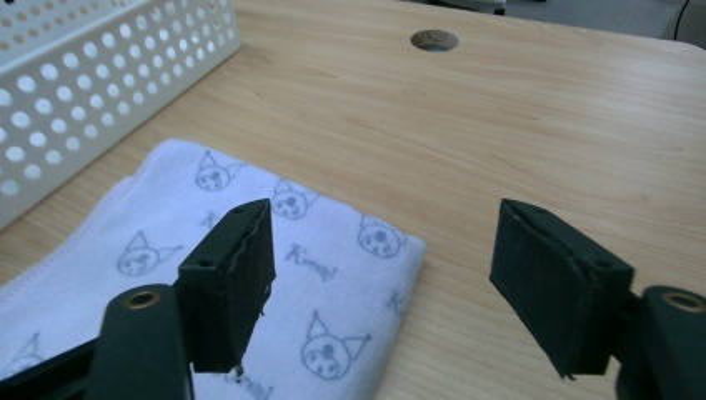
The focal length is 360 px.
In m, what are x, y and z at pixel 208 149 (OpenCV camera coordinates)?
(-0.087, -0.031, 0.219)

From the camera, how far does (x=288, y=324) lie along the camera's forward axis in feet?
0.51

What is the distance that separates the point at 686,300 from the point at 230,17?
0.38 metres

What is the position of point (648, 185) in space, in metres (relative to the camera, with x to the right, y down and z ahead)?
(0.193, -0.009, 0.234)

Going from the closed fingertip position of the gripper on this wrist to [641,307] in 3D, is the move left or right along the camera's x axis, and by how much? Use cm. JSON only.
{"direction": "right", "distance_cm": 4.2}

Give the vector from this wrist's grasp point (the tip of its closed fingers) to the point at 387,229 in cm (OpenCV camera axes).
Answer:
(0.9, 0.8, 7.1)

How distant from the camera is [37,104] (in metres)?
0.22

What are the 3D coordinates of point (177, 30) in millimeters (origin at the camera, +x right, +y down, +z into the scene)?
(-143, -137, 293)

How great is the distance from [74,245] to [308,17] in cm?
34.8

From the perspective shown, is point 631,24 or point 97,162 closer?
point 97,162

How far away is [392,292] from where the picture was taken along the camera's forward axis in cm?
16.7

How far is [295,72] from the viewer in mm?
340

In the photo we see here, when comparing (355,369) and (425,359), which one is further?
(425,359)

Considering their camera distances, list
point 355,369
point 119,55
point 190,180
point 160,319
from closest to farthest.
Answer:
point 160,319 < point 355,369 < point 190,180 < point 119,55

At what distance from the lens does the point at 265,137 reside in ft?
0.91

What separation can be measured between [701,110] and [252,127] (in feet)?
1.16

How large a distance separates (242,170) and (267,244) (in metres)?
0.13

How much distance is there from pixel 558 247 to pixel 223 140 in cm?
25.4

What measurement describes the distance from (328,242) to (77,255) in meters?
0.12

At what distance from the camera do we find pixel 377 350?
15.3cm

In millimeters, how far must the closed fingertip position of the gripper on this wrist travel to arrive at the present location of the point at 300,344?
73

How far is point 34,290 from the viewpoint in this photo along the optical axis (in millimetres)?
166

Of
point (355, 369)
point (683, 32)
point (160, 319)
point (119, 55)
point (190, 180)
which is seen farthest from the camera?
point (683, 32)

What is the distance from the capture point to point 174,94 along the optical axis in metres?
0.31

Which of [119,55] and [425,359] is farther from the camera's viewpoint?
[119,55]

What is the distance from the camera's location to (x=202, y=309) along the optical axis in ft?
0.22

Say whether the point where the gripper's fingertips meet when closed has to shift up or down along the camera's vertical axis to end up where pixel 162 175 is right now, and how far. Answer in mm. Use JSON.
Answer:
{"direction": "up", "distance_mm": 20}
